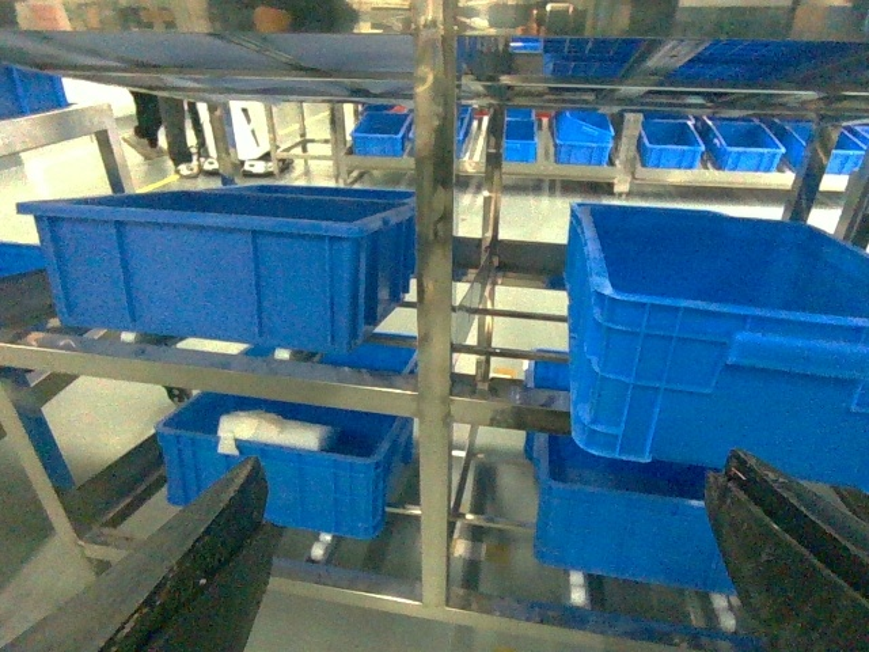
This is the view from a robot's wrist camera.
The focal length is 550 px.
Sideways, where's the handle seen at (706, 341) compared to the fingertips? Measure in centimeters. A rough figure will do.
With respect to the gripper tips, the lateral displacement of the handle seen at (706, 341) is 21 centimeters to the right.
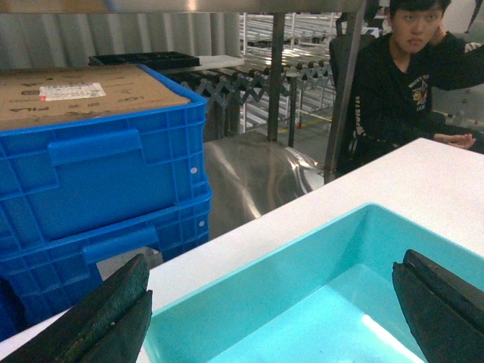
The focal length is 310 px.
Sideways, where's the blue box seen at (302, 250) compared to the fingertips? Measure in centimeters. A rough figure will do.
With respect to the gripper tips, the lateral displacement of the blue box seen at (302, 250) is 5 centimeters to the right.
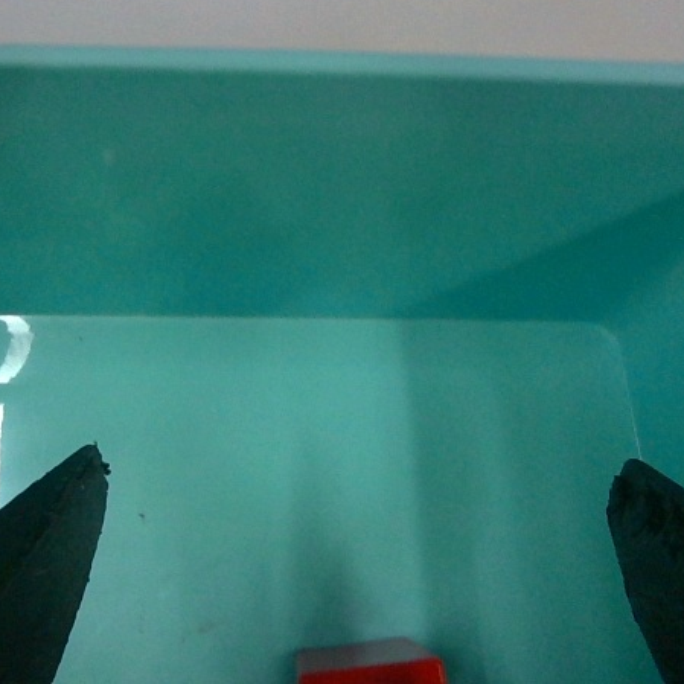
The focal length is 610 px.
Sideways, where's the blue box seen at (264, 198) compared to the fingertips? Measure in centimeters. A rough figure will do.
With respect to the gripper tips, the lateral displacement of the blue box seen at (264, 198) is 2 centimeters to the left.
